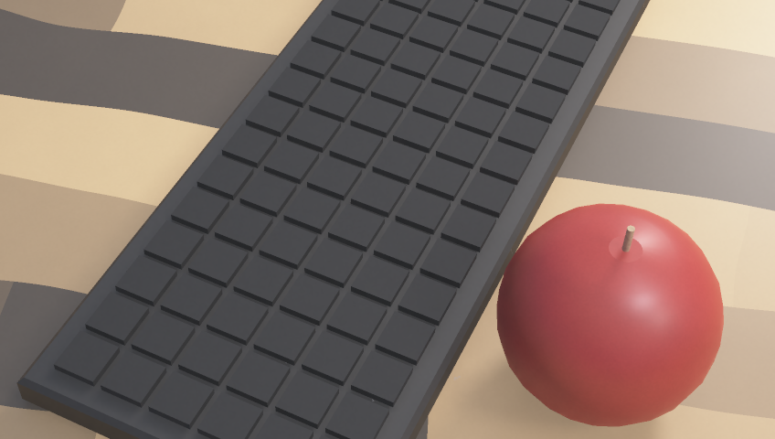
**Question:** Find out if the keyboard near x=338, y=226 is farther than 230 mm from the camera
Reply YES or NO.
**Answer:** YES.

**Question:** How far is the keyboard near x=338, y=226 located from pixel x=405, y=413? [millimetres] Roughly is fine. Reply in plain English.
**Answer:** Taking depth into account, the keyboard near x=338, y=226 and pixel x=405, y=413 are 84 mm apart.

**Question:** If I'm looking through this camera, how far away is pixel x=334, y=290? [millimetres] Roughly is fine. Reply in plain English.
**Answer:** The camera is separated from pixel x=334, y=290 by 468 mm.

